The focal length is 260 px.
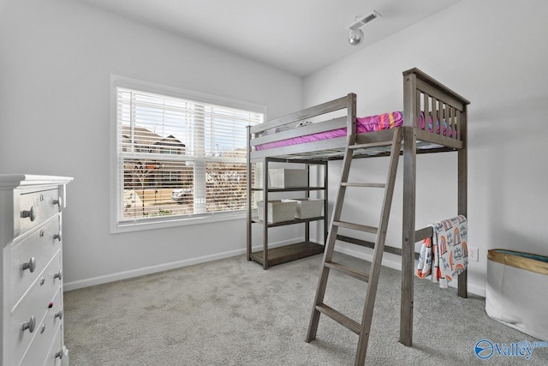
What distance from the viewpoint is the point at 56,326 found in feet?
3.83

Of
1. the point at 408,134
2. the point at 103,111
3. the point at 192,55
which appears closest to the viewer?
the point at 408,134

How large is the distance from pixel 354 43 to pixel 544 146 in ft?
5.89

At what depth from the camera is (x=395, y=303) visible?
6.62ft

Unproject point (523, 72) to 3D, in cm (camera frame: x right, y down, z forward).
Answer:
(190, -84, 196)

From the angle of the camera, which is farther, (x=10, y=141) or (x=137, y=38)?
(x=137, y=38)

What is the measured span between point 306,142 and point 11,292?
2.05 meters

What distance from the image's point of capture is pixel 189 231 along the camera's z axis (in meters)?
2.91

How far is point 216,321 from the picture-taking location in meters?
1.80

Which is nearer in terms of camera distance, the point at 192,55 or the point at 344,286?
the point at 344,286

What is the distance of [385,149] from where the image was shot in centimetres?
230

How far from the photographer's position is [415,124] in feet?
5.22

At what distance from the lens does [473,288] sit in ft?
7.32

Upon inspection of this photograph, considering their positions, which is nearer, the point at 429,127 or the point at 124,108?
the point at 429,127

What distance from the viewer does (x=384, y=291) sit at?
2248mm

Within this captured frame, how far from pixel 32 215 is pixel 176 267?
7.30 ft

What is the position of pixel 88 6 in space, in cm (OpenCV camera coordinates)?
(-166, -158, 231)

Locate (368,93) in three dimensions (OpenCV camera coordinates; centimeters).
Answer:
(111, -105, 302)

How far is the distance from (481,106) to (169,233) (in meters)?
3.17

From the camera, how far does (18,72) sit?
203 cm

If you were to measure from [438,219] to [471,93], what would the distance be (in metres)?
1.16

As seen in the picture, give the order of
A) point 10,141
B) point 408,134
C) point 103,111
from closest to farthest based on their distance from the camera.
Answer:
1. point 408,134
2. point 10,141
3. point 103,111

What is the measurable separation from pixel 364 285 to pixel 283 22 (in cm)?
264
